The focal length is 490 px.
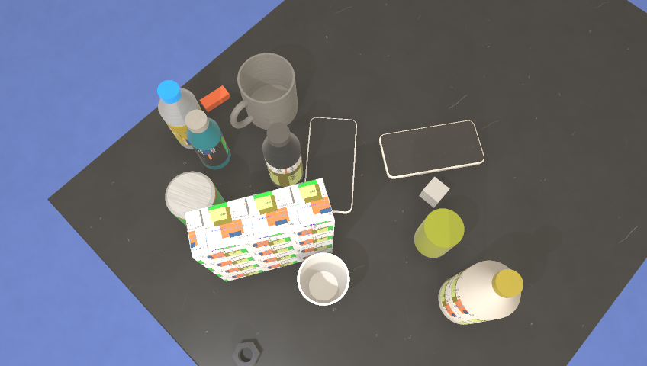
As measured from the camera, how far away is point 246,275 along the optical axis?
71.9cm

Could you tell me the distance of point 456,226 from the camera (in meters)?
0.670

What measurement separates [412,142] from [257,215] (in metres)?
0.337

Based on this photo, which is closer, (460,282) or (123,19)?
(460,282)

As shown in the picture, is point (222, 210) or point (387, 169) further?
point (387, 169)

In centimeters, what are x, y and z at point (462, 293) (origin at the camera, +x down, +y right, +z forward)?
(13.4, 16.9, 59.1)

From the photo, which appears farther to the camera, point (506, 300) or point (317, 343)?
point (317, 343)

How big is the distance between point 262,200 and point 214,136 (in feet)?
0.598

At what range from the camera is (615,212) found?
0.758 metres

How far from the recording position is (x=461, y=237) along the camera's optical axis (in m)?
0.665

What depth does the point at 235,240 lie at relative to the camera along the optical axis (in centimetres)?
54.1

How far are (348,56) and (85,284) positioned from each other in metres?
1.194

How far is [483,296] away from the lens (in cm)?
56.2

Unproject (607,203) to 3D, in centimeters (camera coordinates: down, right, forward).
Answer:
(3.2, 44.4, 76.2)

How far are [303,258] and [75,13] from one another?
168.3 centimetres

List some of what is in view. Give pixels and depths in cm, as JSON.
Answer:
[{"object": "cup", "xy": [323, 279], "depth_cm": 72.0}, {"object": "block", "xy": [214, 98], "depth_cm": 80.7}, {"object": "phone", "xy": [431, 149], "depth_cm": 78.3}, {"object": "mug", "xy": [266, 86], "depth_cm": 82.5}]

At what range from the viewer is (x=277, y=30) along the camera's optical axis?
86.7cm

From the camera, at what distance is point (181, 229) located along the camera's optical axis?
2.457 ft
